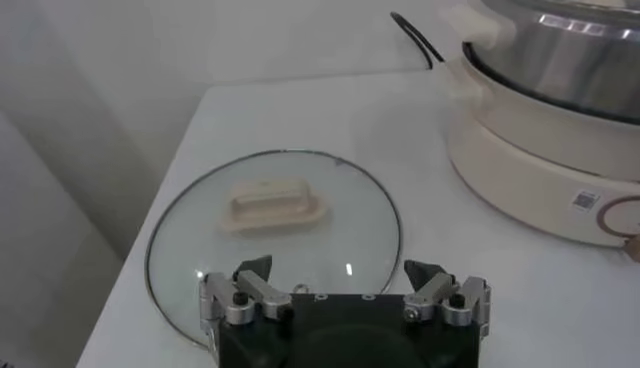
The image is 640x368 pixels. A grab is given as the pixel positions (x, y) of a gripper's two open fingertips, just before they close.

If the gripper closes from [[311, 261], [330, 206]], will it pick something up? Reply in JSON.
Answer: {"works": false, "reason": "slips"}

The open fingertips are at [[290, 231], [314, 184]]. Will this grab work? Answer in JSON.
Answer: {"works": true}

